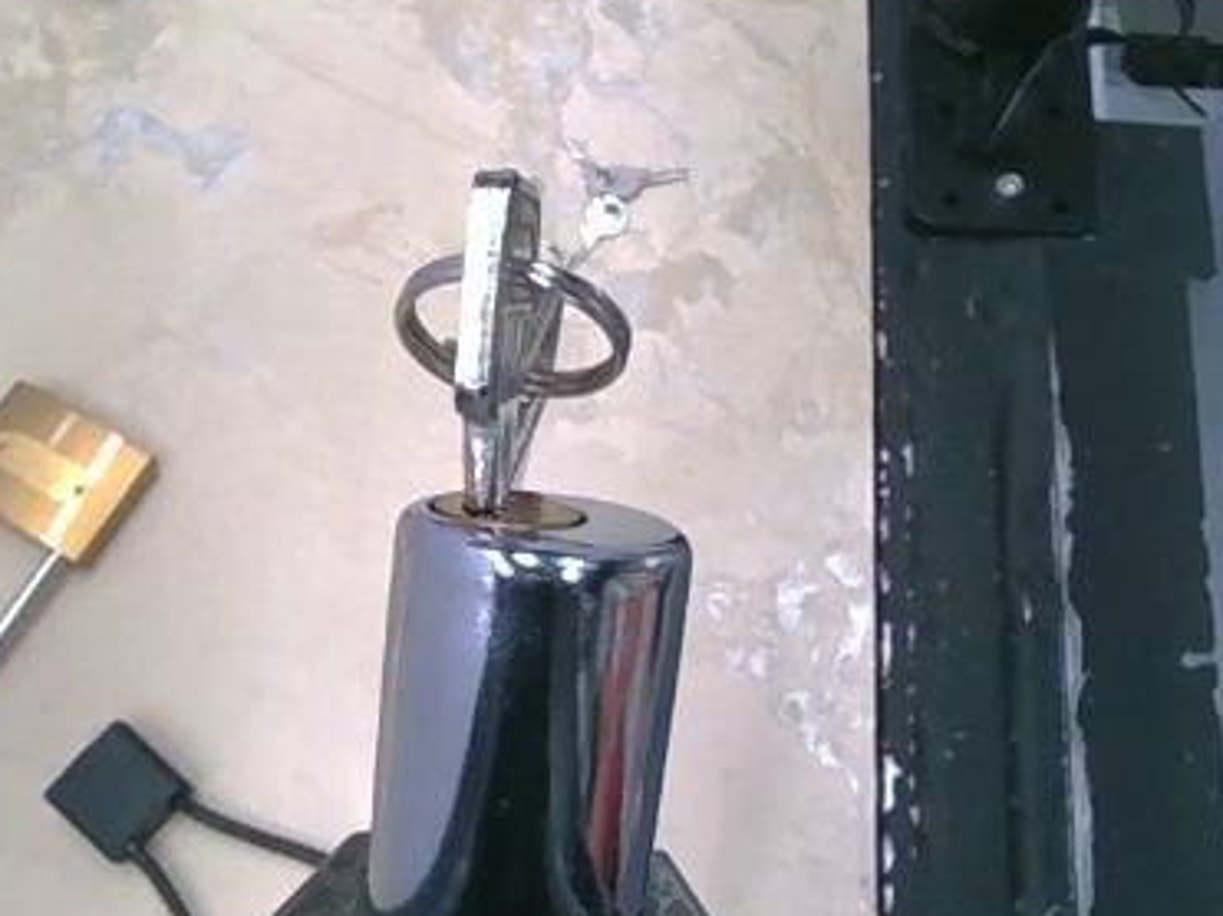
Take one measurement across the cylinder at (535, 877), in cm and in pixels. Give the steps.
True size ≈ 2.1 cm
Endpoints: (370, 863), (646, 887)
Size in the image = √((646 - 370)² + (887 - 863)²) = 277 px
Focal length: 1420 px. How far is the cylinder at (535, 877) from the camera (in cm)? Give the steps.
Distance = focal length · true size / size in the image = 1420 · 2.1 / 277 = 10.8 cm
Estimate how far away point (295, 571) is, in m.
0.478
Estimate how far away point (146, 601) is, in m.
0.473
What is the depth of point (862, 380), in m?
0.505
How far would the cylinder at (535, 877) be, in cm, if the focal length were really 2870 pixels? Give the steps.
Distance = focal length · true size / size in the image = 2870 · 2.1 / 277 = 21.8 cm
